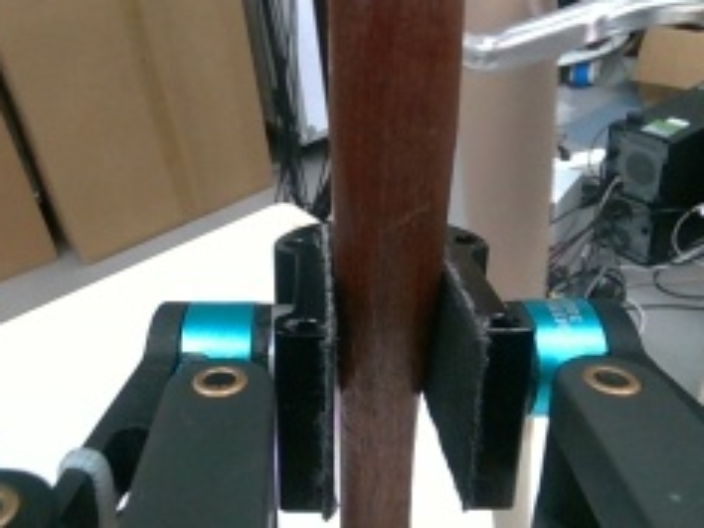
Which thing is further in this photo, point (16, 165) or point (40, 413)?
point (16, 165)

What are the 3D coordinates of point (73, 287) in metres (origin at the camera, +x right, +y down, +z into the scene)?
(-0.854, 0.073, 1.927)

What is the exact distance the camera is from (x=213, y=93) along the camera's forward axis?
82.36 inches

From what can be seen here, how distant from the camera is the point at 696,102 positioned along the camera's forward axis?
172.8cm

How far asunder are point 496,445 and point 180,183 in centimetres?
216.1

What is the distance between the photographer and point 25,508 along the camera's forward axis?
53mm

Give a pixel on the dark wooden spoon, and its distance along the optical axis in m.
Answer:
(395,195), 0.083 m

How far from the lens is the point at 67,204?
1.924m

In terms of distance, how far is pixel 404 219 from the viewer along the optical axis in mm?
85

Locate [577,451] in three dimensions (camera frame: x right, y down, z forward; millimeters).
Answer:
(23, 19, 68)

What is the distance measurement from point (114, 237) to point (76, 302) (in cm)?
142.0

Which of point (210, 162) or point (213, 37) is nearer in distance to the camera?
point (213, 37)

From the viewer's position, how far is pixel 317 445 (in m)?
0.083

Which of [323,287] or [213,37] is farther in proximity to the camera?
[213,37]

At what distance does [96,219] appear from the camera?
1.999 meters

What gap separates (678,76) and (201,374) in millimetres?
2882

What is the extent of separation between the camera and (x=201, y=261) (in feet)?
2.527

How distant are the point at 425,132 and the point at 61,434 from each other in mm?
568
